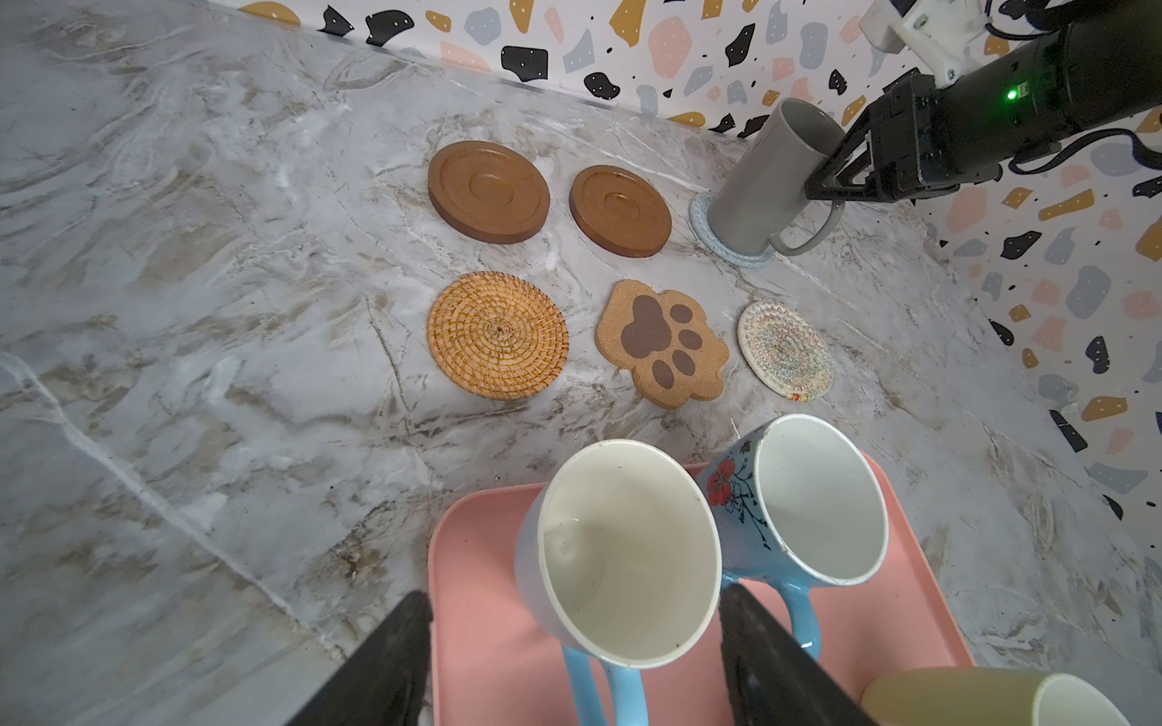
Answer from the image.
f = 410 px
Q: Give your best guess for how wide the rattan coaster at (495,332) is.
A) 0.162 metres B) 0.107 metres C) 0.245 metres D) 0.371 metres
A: B) 0.107 metres
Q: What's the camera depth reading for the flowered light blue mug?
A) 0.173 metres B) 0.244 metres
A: B) 0.244 metres
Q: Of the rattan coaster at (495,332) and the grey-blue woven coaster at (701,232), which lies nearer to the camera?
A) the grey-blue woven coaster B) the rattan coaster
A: B) the rattan coaster
